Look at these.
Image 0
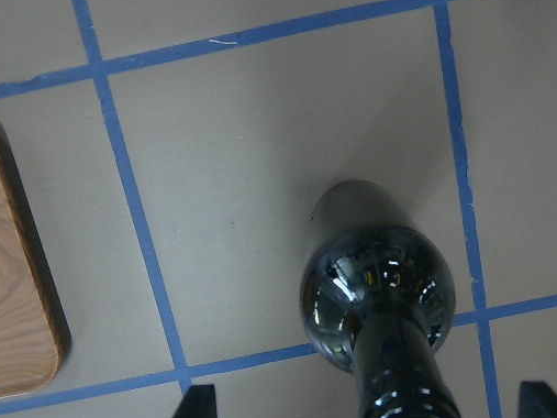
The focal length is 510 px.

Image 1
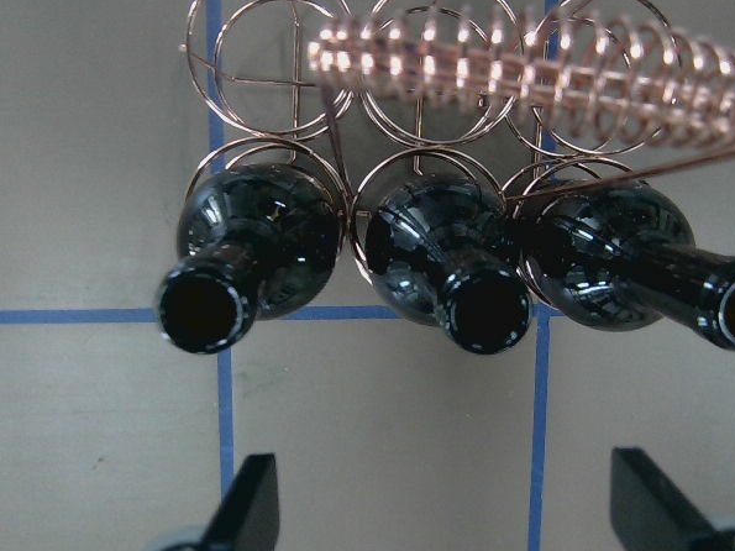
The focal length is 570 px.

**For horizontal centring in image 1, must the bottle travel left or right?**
right

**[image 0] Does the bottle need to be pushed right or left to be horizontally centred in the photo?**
left

